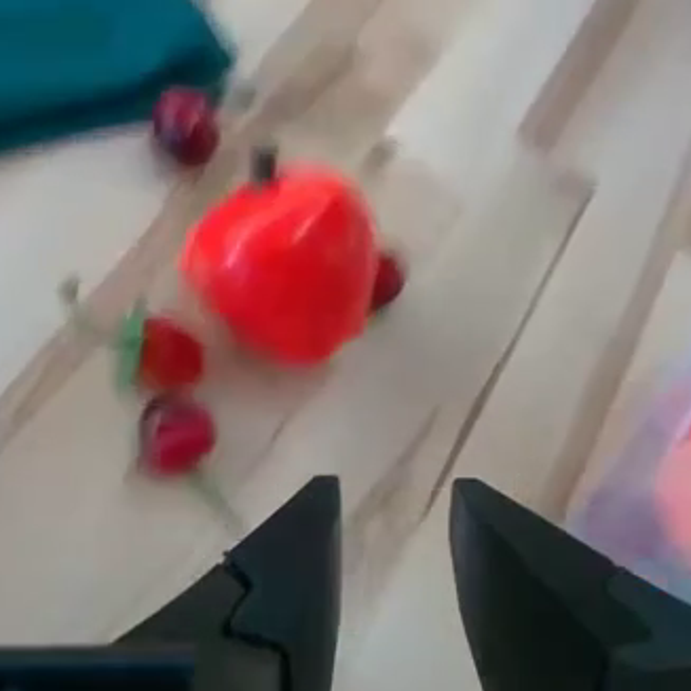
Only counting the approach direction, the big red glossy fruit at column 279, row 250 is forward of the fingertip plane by 9 centimeters.
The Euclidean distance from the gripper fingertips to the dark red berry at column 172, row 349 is 12 centimeters.
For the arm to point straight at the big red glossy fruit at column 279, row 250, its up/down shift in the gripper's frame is 3 centimeters up.
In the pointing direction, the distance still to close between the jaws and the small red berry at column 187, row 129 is 15 centimeters.
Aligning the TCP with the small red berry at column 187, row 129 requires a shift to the left.
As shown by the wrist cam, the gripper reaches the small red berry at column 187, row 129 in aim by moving up.
